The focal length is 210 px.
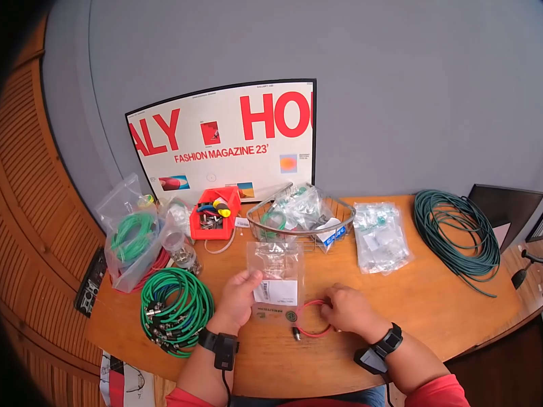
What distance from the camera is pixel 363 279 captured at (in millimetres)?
456

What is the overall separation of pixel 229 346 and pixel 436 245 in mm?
605

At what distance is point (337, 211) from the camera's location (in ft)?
1.976

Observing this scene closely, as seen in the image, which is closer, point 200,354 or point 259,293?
point 200,354

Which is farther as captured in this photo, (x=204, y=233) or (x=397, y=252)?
(x=204, y=233)

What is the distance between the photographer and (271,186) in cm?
67.9

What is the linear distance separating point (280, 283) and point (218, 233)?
256mm

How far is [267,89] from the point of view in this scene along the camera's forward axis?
0.481 m

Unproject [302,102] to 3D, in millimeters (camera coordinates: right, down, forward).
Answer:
(76, -266, 502)

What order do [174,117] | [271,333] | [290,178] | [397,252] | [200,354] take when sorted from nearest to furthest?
[200,354] → [271,333] → [397,252] → [174,117] → [290,178]

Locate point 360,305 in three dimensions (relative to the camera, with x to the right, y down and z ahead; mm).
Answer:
(160, 192, 328)

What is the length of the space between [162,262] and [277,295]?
1.211 feet

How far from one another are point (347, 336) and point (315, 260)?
0.719 feet

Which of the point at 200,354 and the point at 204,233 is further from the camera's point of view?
the point at 204,233

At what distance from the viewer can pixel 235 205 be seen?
25.24 inches

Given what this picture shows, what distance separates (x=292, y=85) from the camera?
0.473 metres

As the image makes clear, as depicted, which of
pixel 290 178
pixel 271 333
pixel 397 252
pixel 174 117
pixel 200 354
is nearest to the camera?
pixel 200 354

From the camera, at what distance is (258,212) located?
618mm

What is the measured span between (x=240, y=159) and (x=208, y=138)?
0.116m

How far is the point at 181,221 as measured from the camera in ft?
2.037

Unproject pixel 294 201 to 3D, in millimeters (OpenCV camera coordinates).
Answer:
(67, -6, 605)

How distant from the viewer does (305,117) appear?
52.8 cm

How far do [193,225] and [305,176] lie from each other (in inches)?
14.85
